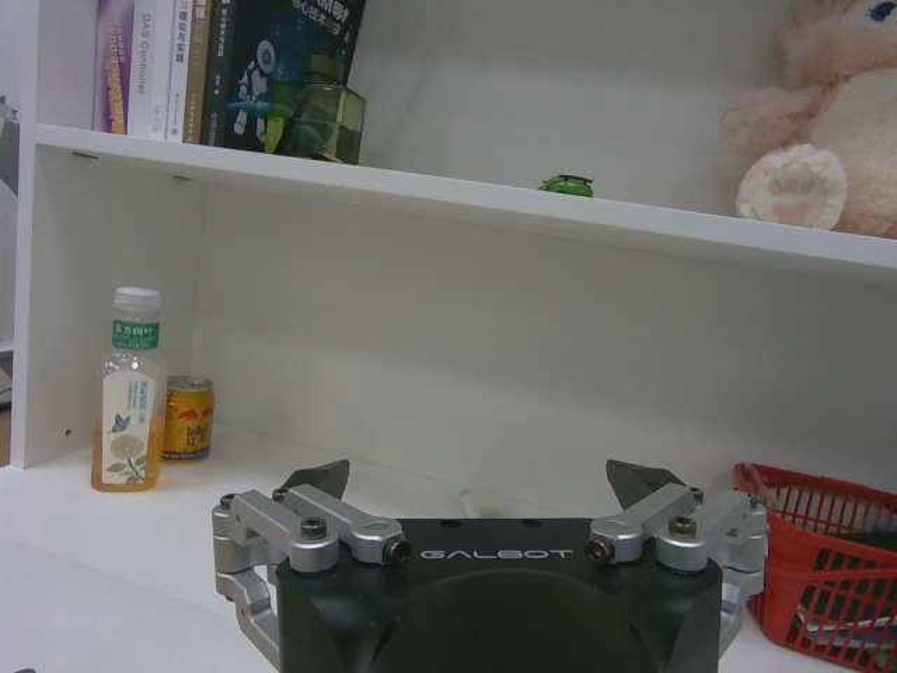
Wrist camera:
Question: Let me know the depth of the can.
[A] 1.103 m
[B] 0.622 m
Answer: B

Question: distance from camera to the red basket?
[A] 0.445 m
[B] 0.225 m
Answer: A

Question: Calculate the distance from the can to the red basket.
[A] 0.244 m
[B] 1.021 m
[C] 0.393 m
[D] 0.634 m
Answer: D

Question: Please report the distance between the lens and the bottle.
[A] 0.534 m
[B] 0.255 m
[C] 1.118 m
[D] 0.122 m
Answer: A

